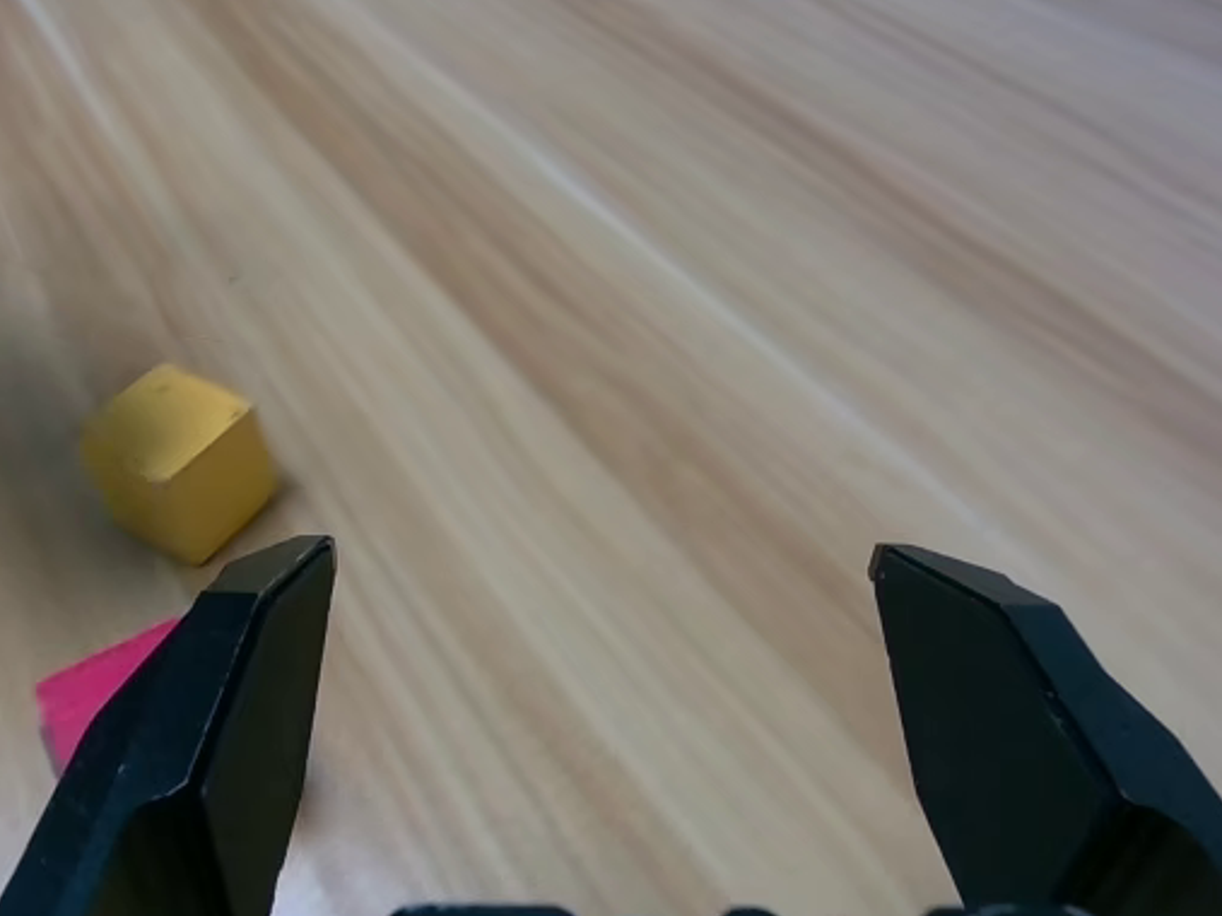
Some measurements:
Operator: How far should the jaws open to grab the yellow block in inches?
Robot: 2.1
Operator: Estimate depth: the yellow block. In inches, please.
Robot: 10.7
